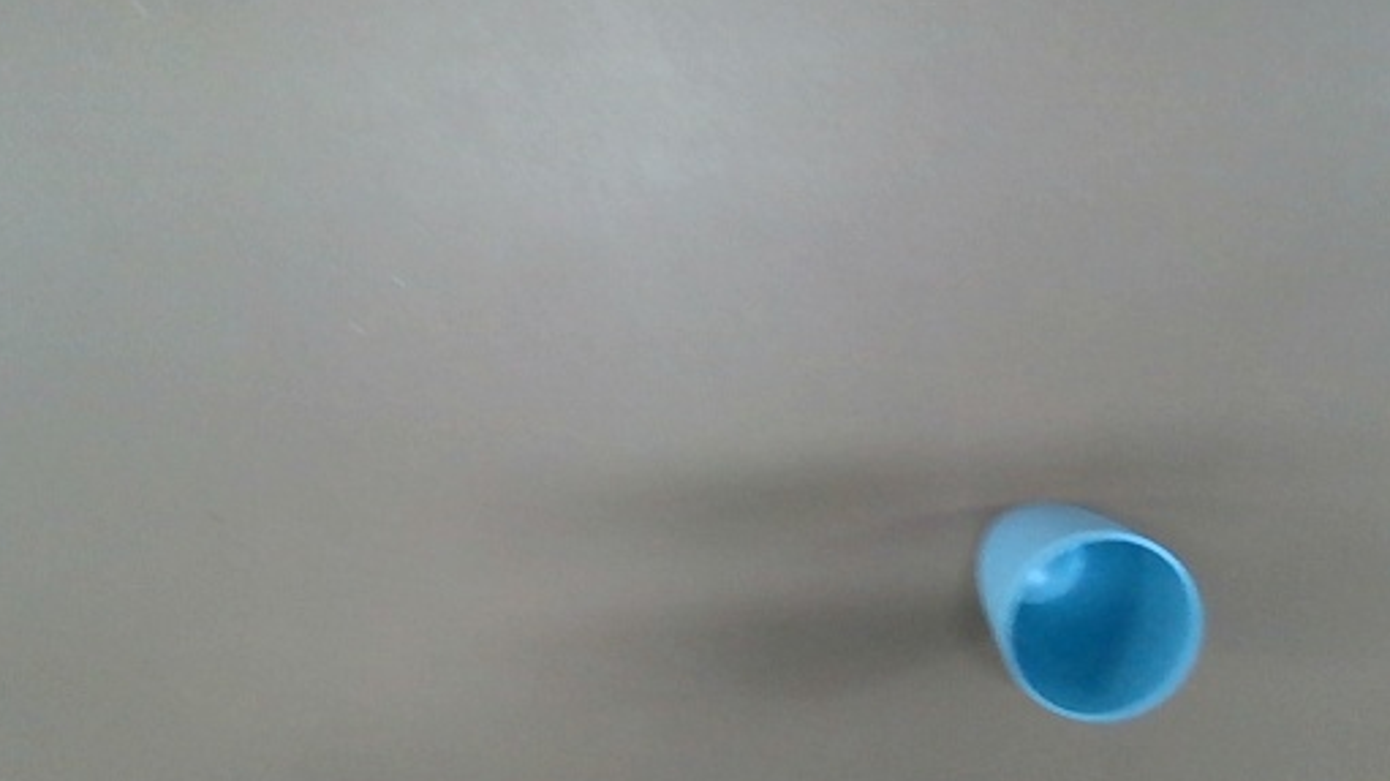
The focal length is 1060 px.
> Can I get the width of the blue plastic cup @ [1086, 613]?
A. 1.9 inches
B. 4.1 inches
B
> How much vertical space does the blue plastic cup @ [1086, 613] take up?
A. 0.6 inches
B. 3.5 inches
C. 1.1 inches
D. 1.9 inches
B
